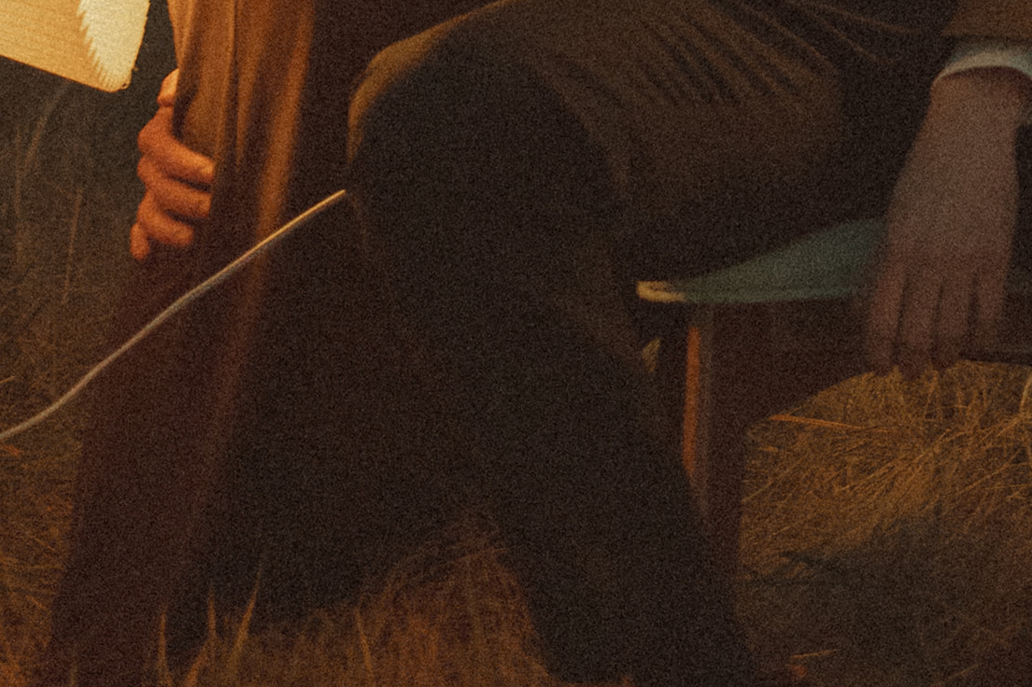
To pick up the chair leg seen at (x=715, y=433), how wide is it across? Measure in centimetres. A rough figure will do. Spell it out.
Five centimetres.
Guess how far the chair seat seen at (x=791, y=273) is from the lens. Measure in centimetres. A rough figure will do. Spell it out.
One hundred thirty-seven centimetres.
